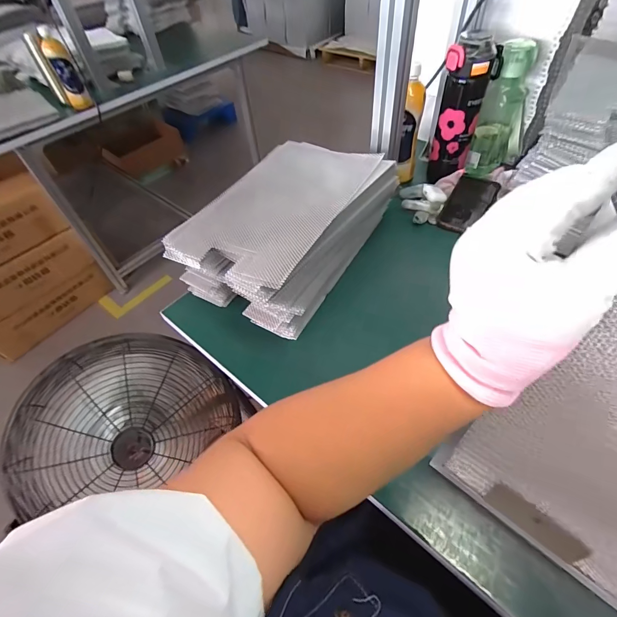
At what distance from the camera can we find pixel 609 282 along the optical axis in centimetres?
16.8

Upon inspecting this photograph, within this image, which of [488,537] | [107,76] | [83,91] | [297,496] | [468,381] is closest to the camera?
[468,381]

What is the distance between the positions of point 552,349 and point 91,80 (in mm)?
1729

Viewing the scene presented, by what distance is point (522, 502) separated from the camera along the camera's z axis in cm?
34.4

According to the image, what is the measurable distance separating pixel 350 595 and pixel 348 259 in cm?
46.8

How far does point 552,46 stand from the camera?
619 millimetres

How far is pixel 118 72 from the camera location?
1.414m

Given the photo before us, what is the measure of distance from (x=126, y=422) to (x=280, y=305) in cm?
49.0

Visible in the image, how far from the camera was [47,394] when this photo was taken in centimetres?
67.7

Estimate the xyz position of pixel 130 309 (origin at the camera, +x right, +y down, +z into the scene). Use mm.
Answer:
(-832, 3, 1642)

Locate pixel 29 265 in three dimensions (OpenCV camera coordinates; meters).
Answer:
(-1.110, -0.170, 1.402)

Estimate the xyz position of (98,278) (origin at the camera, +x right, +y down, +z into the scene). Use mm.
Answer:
(-980, -141, 1646)

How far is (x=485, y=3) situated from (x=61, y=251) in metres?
1.638

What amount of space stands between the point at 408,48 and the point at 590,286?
522 millimetres

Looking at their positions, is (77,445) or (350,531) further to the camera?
(77,445)

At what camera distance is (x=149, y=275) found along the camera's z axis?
1.728m

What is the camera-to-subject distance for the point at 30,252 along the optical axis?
1391 millimetres

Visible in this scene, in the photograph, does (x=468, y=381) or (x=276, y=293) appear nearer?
(x=468, y=381)

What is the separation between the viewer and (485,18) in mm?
654

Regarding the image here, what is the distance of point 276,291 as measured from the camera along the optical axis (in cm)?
46.5

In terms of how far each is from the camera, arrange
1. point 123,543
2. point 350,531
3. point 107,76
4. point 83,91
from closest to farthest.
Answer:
point 123,543 < point 350,531 < point 83,91 < point 107,76

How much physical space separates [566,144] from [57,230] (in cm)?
167.9

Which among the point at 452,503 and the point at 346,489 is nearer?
the point at 346,489
